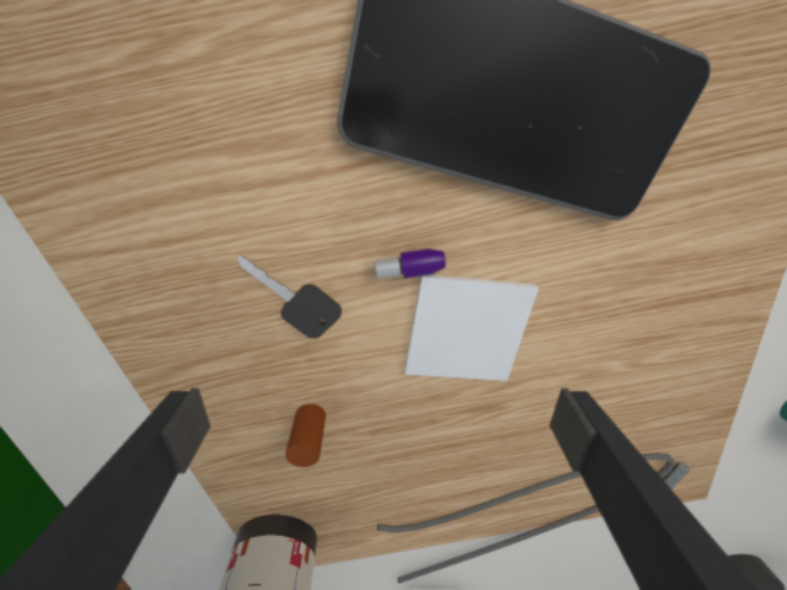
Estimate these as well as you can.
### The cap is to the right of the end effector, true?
no

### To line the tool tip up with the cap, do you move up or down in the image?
down

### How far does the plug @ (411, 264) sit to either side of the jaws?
right by 1.3 centimeters

